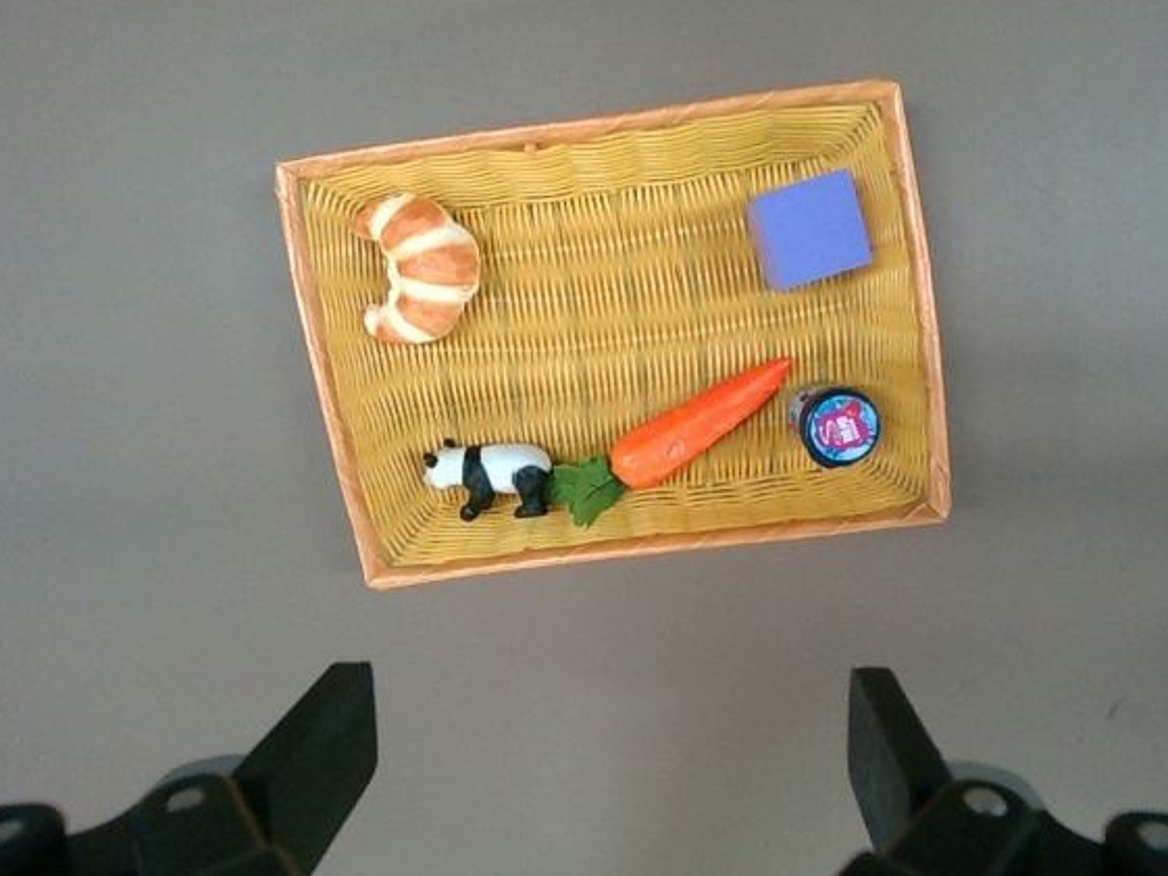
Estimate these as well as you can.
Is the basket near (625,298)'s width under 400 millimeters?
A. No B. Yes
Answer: B. Yes
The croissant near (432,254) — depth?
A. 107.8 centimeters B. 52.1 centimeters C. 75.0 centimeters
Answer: B. 52.1 centimeters
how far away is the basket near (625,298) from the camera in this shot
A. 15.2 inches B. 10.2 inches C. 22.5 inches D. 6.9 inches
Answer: C. 22.5 inches
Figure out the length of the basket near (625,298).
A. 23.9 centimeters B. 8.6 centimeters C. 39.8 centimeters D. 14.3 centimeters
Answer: C. 39.8 centimeters
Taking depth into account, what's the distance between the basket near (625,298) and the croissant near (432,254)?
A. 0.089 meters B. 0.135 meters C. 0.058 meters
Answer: B. 0.135 meters
